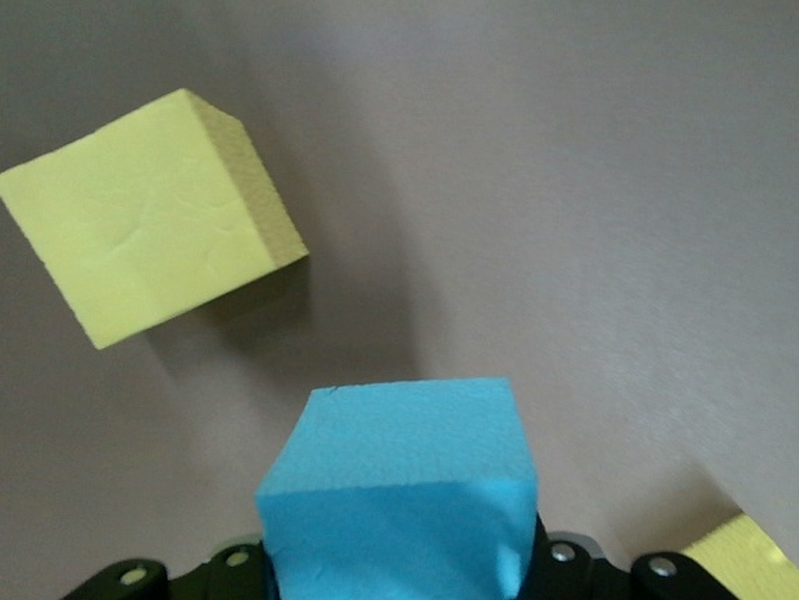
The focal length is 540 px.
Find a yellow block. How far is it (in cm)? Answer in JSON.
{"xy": [154, 216], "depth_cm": 16.2}
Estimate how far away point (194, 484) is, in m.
0.248
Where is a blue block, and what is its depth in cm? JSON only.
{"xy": [396, 497], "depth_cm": 11.0}
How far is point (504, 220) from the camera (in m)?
0.225
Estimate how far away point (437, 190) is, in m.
0.223
